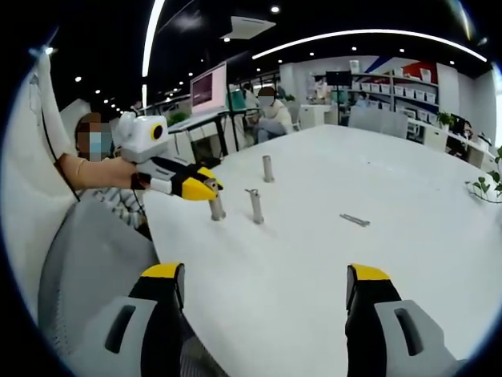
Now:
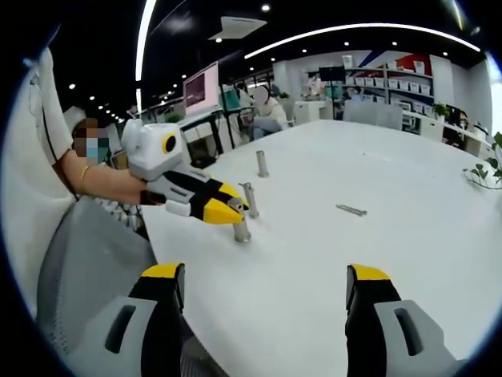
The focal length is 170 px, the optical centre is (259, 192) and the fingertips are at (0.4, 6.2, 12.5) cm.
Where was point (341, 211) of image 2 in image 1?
[344, 221]
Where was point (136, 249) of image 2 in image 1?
[138, 249]
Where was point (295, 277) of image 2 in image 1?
[296, 283]
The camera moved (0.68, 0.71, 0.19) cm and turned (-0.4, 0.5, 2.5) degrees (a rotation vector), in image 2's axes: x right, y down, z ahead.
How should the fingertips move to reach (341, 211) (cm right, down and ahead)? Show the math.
Same point in image 1: (344, 221)
Lens distortion: small
Corrected for the turn = (344, 221) rotated by (0.4, -0.5, -2.5) degrees = (343, 216)
Parallax in y = 216 − 211 = 5 px, too small to triangulate
Estimated depth ≈ 26.4 cm
Right of the camera ≈ 13.9 cm
Down from the camera ≈ 3.3 cm
From the fingertips = (right, down, depth) − fingertips = (13.9, 3.3, 26.4) − (0.4, 6.2, 12.5) = (13.5, -2.9, 13.9) cm
Would the fingertips close on that exact spot? no
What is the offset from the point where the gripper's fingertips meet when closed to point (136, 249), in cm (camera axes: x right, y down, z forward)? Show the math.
Same point in image 1: (138, 249)
Lens distortion: too large to triangulate
Estimated depth ≈ 23.2 cm
Right of the camera ≈ -22.0 cm
Down from the camera ≈ 10.3 cm
From the fingertips = (right, down, depth) − fingertips = (-22.0, 10.3, 23.2) − (0.4, 6.2, 12.5) = (-22.4, 4.1, 10.7) cm
Would the fingertips close on that exact spot? no
